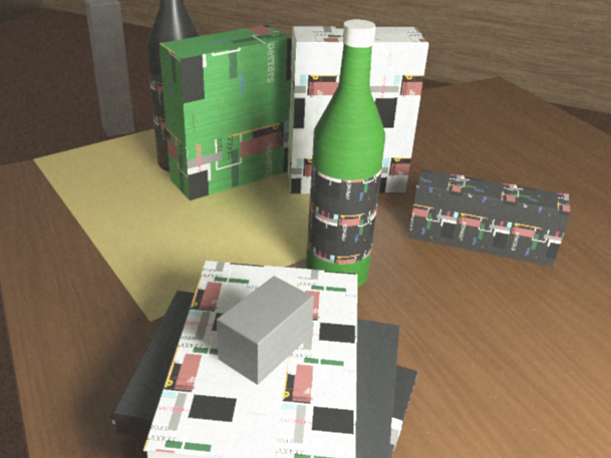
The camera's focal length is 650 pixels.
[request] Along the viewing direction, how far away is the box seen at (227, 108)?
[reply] approx. 85.6 cm
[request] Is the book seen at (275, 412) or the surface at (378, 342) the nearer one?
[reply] the book seen at (275, 412)
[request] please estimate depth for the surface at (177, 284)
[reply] approx. 75.6 cm
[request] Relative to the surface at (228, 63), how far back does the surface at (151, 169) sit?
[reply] approx. 14.3 cm
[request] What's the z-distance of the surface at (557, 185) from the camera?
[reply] approx. 97.9 cm
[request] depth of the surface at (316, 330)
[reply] approx. 59.1 cm
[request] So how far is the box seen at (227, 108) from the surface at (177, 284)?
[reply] approx. 24.9 cm
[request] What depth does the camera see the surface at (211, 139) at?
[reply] approx. 86.7 cm
